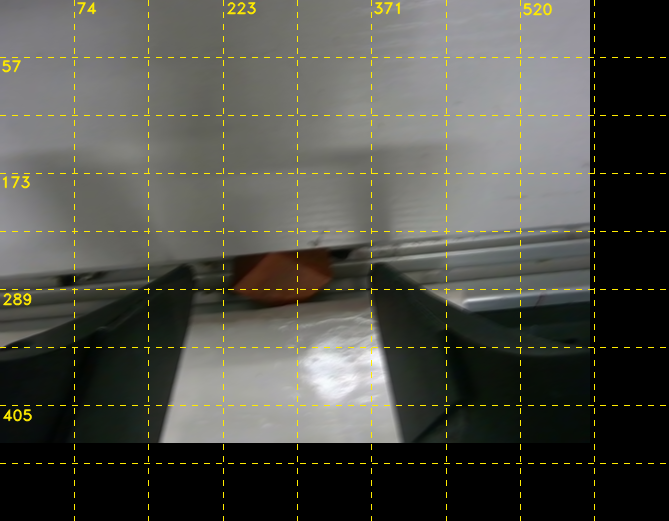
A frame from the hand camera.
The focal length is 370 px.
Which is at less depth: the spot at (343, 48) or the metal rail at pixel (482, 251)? The spot at (343, 48).
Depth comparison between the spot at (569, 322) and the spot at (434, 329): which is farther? The spot at (569, 322).
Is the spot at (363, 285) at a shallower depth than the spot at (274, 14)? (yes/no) No.
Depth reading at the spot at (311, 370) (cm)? 18.3cm.
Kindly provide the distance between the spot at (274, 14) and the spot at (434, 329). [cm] 7.8cm.
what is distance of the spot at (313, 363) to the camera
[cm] 17.9cm.
